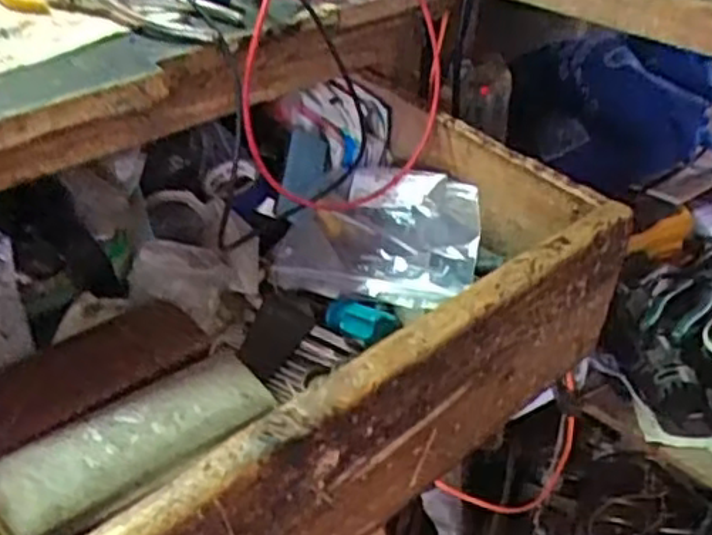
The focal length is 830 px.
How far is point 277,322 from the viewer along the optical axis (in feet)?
1.857

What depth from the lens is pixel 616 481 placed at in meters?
0.946

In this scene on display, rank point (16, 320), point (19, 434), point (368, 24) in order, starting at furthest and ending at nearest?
point (368, 24) → point (16, 320) → point (19, 434)

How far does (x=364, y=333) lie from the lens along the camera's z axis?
0.527 m

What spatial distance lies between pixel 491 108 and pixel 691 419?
13.22 inches

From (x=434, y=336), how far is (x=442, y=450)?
93mm

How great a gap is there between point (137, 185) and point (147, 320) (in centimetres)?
10.1

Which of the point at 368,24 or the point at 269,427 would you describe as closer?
the point at 269,427

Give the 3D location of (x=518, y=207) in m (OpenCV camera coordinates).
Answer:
(0.111, -0.041, 0.563)

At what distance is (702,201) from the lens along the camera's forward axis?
0.911 meters

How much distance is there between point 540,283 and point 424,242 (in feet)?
0.365

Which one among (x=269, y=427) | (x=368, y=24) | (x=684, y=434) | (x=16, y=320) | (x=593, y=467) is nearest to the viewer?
(x=269, y=427)

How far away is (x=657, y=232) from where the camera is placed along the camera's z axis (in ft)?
2.930

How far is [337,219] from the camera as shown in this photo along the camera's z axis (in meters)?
0.600

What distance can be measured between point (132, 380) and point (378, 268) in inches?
7.10

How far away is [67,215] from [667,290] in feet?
1.832

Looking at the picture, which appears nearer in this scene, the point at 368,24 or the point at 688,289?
the point at 368,24

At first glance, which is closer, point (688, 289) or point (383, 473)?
point (383, 473)

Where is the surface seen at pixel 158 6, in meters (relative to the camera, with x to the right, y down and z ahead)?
(-0.119, -0.157, 0.499)

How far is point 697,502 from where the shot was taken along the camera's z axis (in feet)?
3.076

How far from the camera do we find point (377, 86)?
0.618 metres

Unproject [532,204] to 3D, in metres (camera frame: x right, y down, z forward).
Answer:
(0.119, -0.043, 0.554)

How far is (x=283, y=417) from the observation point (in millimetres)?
372
